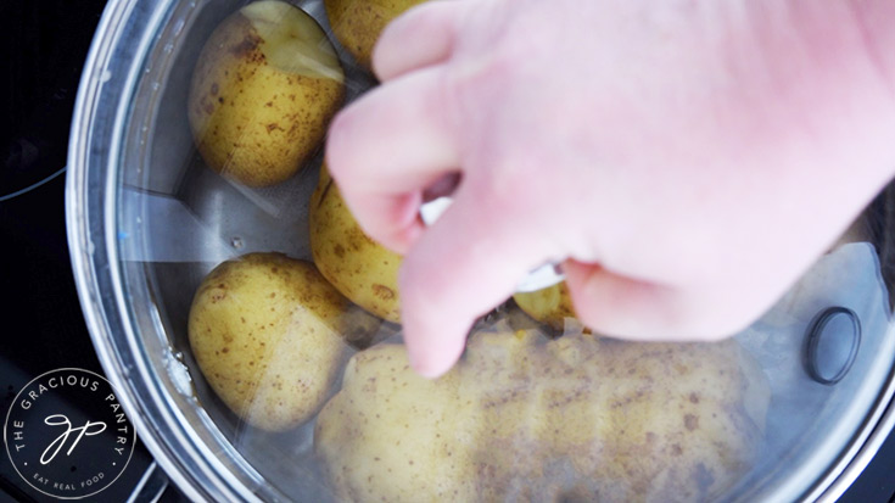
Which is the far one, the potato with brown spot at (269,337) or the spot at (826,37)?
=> The potato with brown spot at (269,337) is more distant.
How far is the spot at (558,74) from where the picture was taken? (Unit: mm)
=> Roughly 266 mm from the viewpoint.
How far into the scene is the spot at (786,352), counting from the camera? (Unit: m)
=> Its depth is about 0.394 m.
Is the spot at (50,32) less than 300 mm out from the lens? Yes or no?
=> no
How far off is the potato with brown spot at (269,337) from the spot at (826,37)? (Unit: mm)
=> Just about 208 mm.
